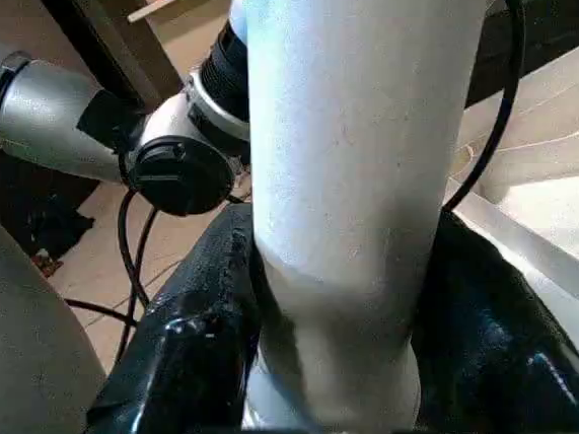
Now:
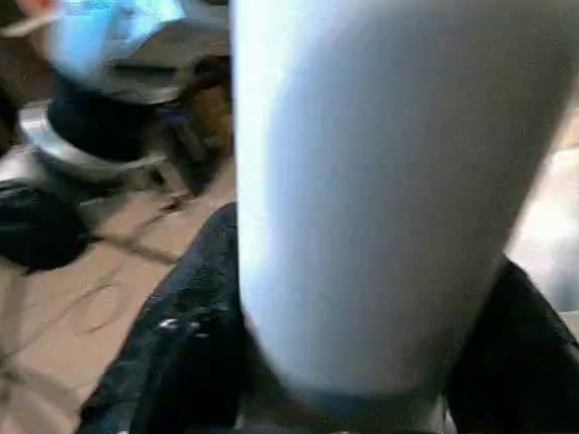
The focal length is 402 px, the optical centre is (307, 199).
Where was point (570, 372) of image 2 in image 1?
on the gripper
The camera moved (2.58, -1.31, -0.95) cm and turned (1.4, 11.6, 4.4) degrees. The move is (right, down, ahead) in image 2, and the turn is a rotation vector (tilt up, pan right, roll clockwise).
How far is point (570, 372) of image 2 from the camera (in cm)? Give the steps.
Match in image 1: it moves with the camera, so can't triangulate
Depth by eye ≈ 5.8 cm
